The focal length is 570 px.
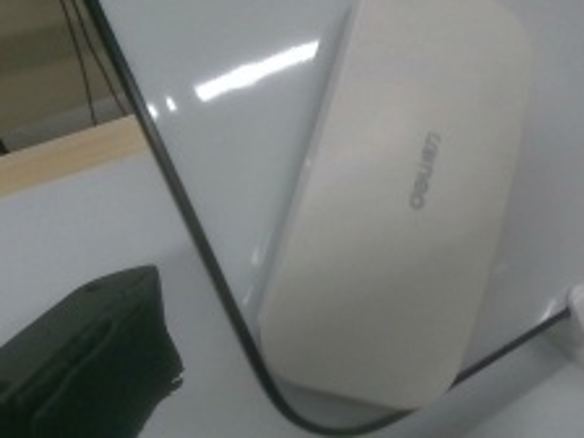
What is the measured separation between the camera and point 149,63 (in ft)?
0.562

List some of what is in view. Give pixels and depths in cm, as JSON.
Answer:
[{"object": "eraser", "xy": [397, 186], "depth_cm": 16.2}]

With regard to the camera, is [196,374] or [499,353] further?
[196,374]

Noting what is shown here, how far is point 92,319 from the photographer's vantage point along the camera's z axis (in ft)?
0.258

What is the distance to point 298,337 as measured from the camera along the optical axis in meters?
0.160

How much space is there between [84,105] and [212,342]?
4.291 ft

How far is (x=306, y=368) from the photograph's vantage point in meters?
0.161

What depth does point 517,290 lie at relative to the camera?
19.5 cm

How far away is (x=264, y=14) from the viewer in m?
0.180

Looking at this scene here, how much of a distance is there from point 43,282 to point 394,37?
0.727 feet

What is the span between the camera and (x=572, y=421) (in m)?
0.194

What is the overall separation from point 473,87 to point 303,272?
78 mm

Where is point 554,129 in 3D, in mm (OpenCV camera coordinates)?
(98, -34, 203)

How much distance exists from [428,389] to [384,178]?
0.210 feet

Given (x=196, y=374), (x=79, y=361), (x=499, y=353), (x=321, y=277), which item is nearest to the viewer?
(x=79, y=361)

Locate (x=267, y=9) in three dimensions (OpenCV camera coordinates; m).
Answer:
(-0.007, -0.064, 0.180)

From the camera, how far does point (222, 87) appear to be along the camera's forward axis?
0.575 ft
